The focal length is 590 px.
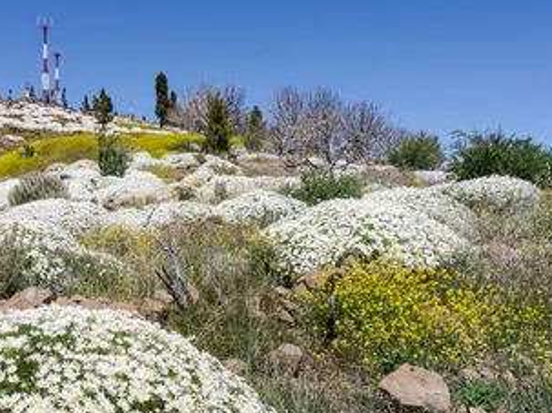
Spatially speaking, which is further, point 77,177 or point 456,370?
point 77,177

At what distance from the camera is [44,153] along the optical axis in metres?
26.9

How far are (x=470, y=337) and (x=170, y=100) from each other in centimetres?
5762

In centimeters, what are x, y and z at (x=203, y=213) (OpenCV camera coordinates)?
(-151, 15, 1210)

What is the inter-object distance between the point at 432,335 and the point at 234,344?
1696mm

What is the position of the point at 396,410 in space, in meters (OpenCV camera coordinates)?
(0.85, 1.46, 4.29)

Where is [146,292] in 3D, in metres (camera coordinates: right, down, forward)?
(-1.51, 0.99, 6.71)

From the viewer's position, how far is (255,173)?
22.2m

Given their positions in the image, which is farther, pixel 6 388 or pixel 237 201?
pixel 237 201

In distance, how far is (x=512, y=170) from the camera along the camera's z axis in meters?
16.9

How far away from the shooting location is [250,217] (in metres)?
11.5

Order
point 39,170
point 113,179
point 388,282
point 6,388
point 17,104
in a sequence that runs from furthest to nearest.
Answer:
point 17,104 > point 39,170 > point 113,179 > point 388,282 > point 6,388

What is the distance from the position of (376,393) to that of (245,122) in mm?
57757

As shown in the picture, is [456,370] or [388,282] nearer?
[456,370]

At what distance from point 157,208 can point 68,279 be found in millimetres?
5321

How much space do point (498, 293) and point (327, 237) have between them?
6.36 ft

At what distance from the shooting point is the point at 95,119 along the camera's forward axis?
5255 centimetres

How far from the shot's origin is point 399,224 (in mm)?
7562

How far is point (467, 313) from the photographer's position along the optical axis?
17.7ft

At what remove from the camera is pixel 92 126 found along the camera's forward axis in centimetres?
4606

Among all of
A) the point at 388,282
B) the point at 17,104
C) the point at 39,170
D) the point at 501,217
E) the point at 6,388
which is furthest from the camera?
the point at 17,104

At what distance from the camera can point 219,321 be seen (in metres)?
5.04

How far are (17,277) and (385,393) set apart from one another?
14.7 feet
